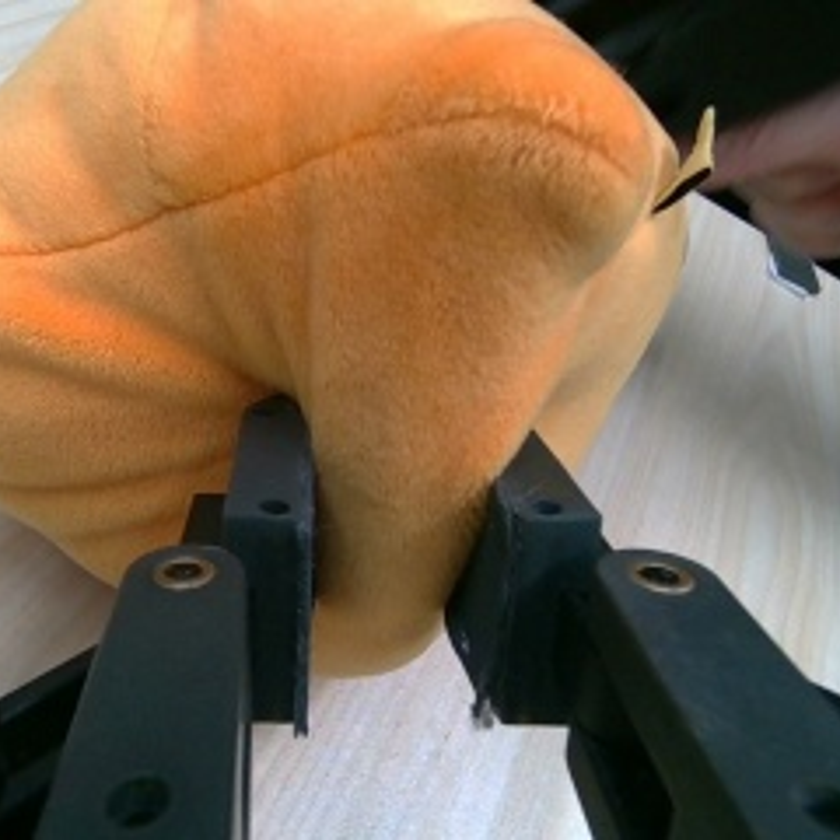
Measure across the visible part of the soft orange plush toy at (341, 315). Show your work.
Real span ≈ 7.3 cm
Edges: (32, 60), (510, 454)
Span in the image = sqrt((510 - 32)^2 + (454 - 60)^2) = 619 px
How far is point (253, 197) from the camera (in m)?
0.081
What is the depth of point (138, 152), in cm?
8.8
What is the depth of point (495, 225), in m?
0.070
